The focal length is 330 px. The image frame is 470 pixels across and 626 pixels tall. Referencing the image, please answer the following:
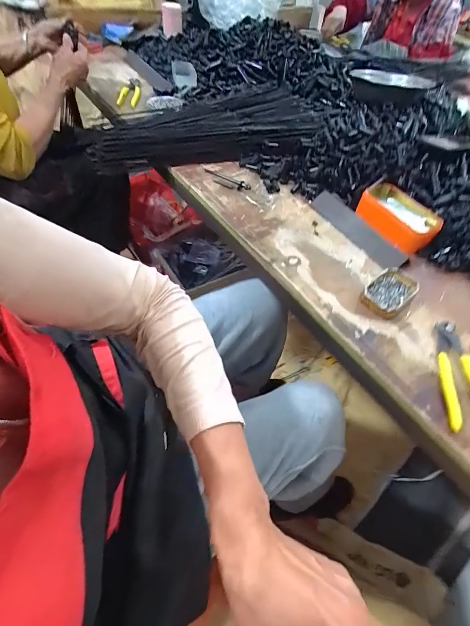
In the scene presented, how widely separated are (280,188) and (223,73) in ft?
1.747

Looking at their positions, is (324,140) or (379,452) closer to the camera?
(324,140)

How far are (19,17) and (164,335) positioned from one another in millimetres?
2153

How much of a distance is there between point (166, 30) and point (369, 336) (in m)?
1.256

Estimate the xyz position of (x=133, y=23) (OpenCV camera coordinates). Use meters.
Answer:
(-0.331, -0.944, 1.076)

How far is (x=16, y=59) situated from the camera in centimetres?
87.4

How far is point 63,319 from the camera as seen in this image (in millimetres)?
266

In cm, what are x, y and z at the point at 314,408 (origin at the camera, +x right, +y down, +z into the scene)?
(10.9, 13.0, 44.5)

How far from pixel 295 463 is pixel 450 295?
14.61 inches

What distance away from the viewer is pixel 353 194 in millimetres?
648

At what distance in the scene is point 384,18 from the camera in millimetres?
1564

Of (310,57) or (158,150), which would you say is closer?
(158,150)

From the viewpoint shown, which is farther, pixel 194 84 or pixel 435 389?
pixel 194 84

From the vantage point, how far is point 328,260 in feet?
1.838

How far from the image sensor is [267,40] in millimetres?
977

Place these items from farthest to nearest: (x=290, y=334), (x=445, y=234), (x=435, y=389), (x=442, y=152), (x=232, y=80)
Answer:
(x=290, y=334) → (x=232, y=80) → (x=442, y=152) → (x=445, y=234) → (x=435, y=389)

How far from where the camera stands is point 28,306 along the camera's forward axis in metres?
0.244

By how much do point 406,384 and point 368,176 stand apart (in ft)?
1.381

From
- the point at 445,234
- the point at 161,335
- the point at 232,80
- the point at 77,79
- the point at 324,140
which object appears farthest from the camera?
the point at 232,80

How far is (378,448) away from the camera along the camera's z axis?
3.490 feet

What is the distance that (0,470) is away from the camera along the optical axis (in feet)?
0.657

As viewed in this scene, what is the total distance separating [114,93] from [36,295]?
90.3cm

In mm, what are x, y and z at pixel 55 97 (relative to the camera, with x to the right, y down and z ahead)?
(-481, -578, 890)
